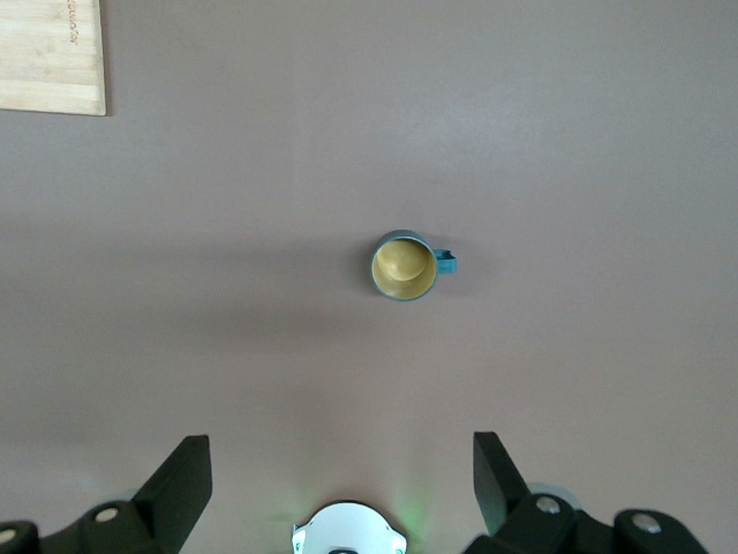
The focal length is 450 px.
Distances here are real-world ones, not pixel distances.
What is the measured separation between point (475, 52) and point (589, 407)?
531 mm

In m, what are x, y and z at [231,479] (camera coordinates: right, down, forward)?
(-0.233, 0.332, 0.733)

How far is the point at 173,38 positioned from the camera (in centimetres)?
58.4

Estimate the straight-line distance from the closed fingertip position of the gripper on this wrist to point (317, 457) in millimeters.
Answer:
600

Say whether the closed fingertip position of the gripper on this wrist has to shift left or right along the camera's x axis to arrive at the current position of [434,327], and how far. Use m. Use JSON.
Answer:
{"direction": "right", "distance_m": 0.102}

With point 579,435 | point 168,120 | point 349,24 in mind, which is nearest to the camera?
point 349,24

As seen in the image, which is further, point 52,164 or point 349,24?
point 52,164

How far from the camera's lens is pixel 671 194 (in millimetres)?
592

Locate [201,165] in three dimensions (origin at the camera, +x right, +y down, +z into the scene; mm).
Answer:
(-238, -158, 620)

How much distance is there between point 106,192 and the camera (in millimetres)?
635

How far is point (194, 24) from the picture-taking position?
0.58m

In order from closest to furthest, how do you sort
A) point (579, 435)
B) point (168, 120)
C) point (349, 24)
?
1. point (349, 24)
2. point (168, 120)
3. point (579, 435)

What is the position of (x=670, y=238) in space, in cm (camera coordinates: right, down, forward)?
(40.8, -5.5, 60.5)

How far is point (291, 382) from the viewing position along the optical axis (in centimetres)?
68.7

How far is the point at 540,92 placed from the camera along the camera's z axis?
1.881ft

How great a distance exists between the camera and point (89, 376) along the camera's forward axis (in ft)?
2.31

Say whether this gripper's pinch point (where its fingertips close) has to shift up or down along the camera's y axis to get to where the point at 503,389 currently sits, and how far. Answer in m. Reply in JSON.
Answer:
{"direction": "down", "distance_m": 0.107}

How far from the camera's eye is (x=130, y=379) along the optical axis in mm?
702

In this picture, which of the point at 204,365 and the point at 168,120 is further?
the point at 204,365

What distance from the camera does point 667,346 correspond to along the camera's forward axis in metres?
0.64

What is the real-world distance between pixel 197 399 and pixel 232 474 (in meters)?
0.14

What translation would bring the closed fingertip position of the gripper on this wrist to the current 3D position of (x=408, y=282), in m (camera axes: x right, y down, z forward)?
(0.062, -0.055, 0.463)

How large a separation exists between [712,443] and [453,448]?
0.39 meters

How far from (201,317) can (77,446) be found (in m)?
0.33

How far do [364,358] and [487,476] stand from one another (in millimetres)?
544

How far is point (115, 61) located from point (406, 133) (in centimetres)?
40.2

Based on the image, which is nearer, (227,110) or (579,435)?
(227,110)
